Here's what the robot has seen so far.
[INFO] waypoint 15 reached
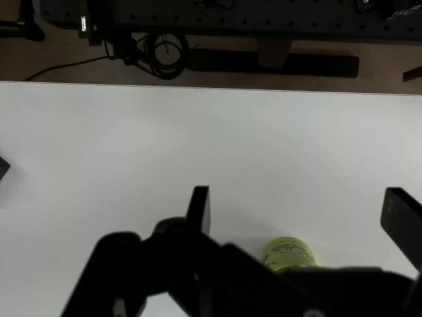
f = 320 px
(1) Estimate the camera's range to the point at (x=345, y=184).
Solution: About 45.9 cm.
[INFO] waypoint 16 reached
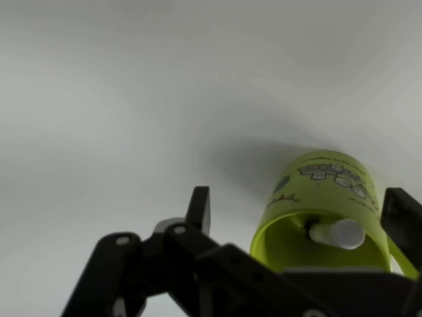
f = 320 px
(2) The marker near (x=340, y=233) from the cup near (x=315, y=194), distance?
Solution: About 3.7 cm.
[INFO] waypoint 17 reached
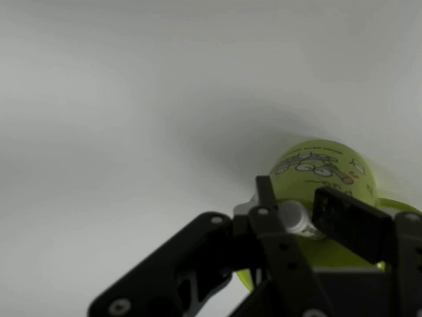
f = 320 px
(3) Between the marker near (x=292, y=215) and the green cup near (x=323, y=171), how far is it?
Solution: About 5.1 cm.
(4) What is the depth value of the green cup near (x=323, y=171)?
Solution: About 19.3 cm.
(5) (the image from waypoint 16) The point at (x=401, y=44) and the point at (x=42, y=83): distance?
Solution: About 32.7 cm.
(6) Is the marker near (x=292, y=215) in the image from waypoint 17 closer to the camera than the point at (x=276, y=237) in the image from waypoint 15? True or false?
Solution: True.
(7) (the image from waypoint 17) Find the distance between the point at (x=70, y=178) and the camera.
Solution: About 39.4 cm.
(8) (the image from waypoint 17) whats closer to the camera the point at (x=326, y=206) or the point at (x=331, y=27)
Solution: The point at (x=326, y=206).
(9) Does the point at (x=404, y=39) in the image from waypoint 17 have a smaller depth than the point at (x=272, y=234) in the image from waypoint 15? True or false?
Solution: True.
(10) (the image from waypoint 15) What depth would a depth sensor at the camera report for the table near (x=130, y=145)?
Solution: About 50.1 cm.
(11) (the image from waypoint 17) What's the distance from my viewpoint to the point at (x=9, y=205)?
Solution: About 47.6 cm.
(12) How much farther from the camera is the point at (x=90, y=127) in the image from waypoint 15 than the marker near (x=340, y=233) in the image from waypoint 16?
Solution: 34.2 cm.
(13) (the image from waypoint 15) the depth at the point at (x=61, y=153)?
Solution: About 52.1 cm.
